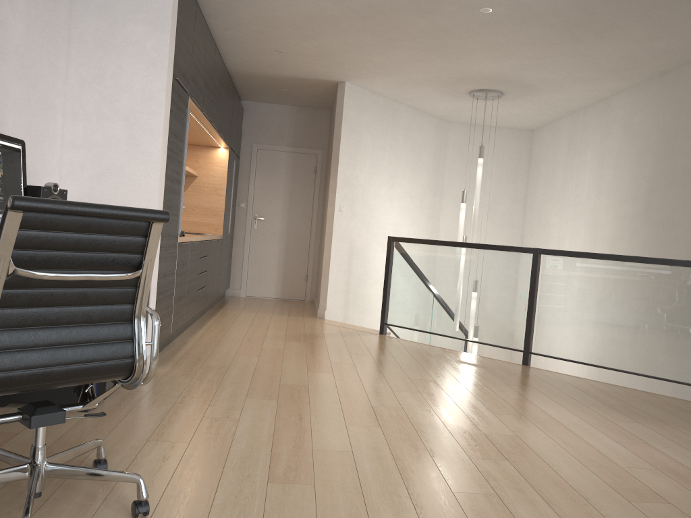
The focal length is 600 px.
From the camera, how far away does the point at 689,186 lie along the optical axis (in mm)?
4986

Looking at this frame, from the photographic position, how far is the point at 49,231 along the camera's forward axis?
164cm

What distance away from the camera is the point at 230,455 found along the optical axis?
2.52 m

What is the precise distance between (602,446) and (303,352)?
7.95ft

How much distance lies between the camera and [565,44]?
494 centimetres

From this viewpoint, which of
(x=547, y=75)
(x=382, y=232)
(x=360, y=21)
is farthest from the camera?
(x=382, y=232)

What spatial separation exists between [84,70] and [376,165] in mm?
4151

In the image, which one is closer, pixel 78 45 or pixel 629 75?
pixel 78 45

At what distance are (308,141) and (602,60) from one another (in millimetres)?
4128

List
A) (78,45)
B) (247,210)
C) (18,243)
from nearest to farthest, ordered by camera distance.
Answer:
(18,243), (78,45), (247,210)

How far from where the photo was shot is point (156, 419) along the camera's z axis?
9.51 feet

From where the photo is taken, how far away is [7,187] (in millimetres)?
2698

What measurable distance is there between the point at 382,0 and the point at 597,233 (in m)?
3.61

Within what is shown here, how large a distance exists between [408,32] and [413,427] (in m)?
3.33

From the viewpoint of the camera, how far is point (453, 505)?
7.28 feet

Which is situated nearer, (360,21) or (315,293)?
(360,21)

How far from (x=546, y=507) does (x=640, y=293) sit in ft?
9.12

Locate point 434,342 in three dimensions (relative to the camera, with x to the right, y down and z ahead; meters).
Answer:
(1.02, 0.96, 6.87)

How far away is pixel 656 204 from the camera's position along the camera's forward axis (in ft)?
17.8

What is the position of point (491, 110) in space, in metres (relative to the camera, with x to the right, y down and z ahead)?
(1.85, -1.87, 7.56)

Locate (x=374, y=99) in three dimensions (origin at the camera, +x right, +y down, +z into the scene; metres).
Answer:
(0.34, -1.91, 7.15)

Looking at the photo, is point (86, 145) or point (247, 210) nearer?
point (86, 145)

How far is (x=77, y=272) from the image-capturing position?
175 cm
